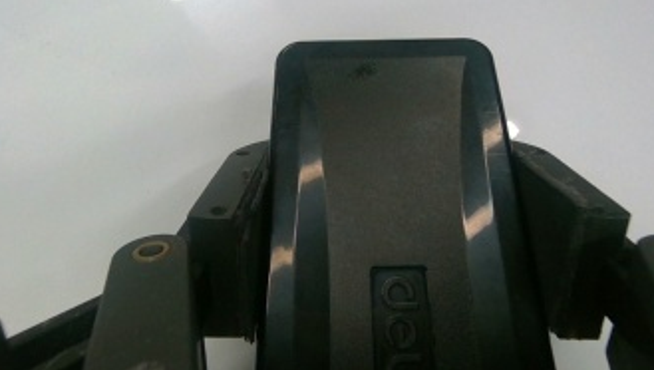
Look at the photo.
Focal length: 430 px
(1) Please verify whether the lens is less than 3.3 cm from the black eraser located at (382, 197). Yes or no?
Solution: no
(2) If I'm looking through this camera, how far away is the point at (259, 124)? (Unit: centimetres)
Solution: around 12.8 cm
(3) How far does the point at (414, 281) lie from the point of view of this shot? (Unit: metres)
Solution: around 0.072 m
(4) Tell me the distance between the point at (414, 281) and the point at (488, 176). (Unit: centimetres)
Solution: around 2.4 cm
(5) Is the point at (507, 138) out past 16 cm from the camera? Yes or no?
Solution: no
